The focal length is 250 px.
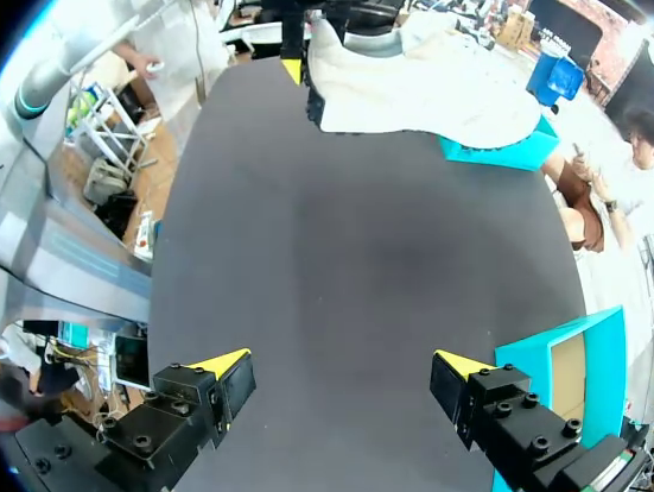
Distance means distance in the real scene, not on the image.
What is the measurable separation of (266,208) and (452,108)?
36.2cm

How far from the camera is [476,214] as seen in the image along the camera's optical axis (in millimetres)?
443

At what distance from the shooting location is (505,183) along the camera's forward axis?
1.552 ft

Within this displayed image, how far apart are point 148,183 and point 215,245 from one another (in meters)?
1.65

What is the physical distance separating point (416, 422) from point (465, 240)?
0.34m

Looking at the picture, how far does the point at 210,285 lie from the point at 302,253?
17.6 cm

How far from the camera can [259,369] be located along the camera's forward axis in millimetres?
354

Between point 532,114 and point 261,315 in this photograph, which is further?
point 261,315

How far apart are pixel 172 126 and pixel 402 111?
1010 millimetres

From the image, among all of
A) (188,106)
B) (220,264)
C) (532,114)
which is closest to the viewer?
(532,114)

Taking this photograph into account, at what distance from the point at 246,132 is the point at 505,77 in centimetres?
55.7

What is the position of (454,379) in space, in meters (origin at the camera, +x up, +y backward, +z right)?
(-0.053, -0.080, 0.050)

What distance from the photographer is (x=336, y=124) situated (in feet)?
0.76

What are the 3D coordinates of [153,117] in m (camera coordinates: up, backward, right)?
(1.385, -1.904, -1.837)

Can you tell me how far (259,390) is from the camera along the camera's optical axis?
34.0 centimetres

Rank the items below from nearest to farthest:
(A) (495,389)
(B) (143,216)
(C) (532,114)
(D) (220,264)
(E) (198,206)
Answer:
(A) (495,389) < (C) (532,114) < (D) (220,264) < (E) (198,206) < (B) (143,216)

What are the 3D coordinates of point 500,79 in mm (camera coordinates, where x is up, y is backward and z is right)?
(174, -163, 168)

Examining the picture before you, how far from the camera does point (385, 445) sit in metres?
0.29

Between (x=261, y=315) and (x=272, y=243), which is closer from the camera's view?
(x=261, y=315)

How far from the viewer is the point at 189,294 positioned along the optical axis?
405 mm

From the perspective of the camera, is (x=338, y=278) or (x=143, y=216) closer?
(x=338, y=278)

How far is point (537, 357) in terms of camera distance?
0.23 metres

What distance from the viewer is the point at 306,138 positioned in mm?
534
